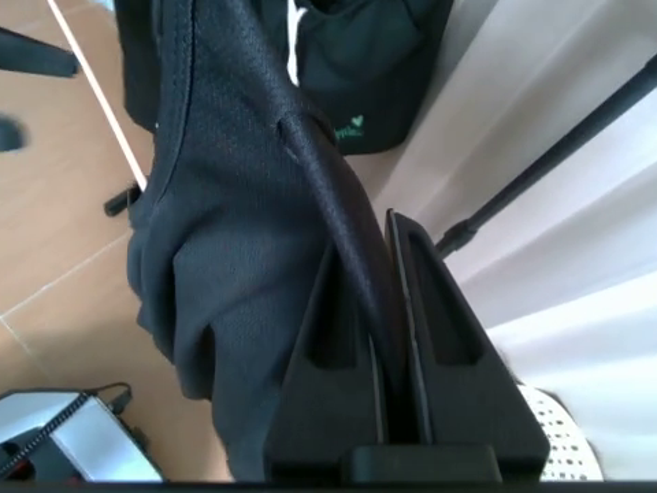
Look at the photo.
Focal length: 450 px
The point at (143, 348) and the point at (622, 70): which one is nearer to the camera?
The point at (622, 70) is closest.

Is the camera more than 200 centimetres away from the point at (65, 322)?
Nope.

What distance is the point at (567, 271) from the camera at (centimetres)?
79.5 centimetres from the camera.

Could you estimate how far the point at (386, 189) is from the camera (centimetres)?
Estimated at 104.3 centimetres.

